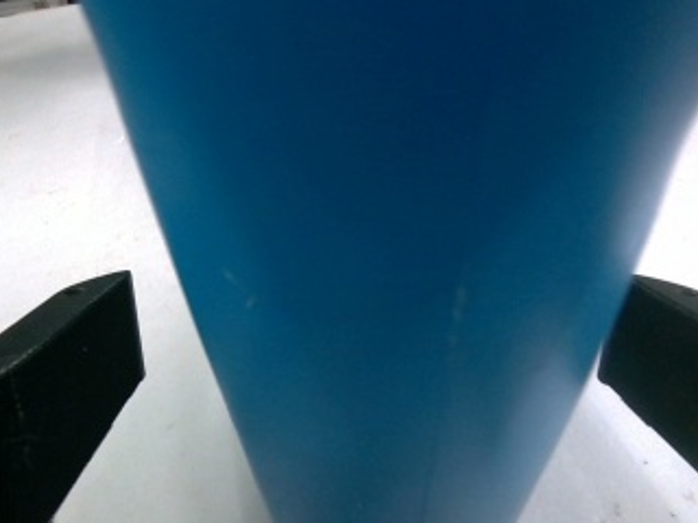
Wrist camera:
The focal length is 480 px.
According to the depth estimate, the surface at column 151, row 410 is 0.158 m from the camera.
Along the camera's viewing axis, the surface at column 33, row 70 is 0.365 m out.
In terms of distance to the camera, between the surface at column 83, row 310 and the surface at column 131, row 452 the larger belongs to the surface at column 131, row 452.
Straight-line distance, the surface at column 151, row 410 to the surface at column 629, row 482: 0.151 m.
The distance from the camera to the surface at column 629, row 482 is 0.142 m.
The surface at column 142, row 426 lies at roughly 0.154 m from the camera.
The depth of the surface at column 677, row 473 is 0.144 m.
